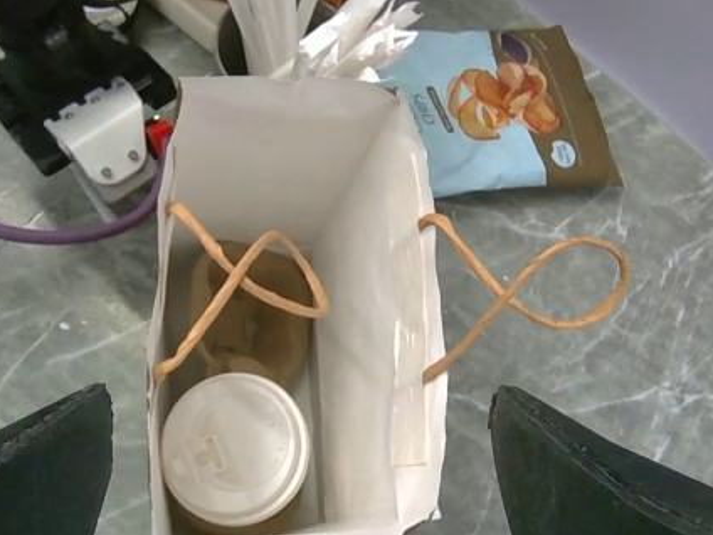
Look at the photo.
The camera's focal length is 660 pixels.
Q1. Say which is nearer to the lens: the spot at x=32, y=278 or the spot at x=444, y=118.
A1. The spot at x=32, y=278.

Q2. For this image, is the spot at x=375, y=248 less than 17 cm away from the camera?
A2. No.

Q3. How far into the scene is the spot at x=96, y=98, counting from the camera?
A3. 43.5 cm.

